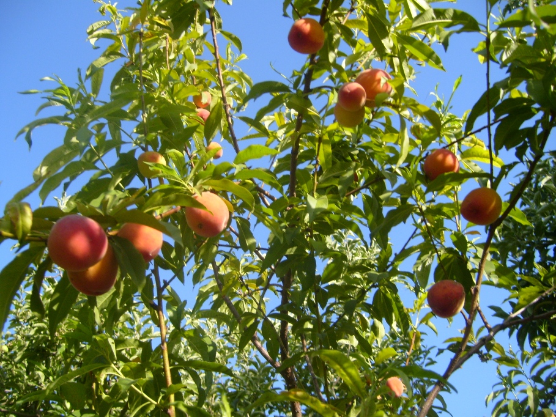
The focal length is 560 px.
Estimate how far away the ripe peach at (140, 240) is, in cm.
82.0
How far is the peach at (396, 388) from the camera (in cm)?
192.0
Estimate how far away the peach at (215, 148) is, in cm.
208.0
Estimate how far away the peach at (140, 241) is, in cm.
82.0
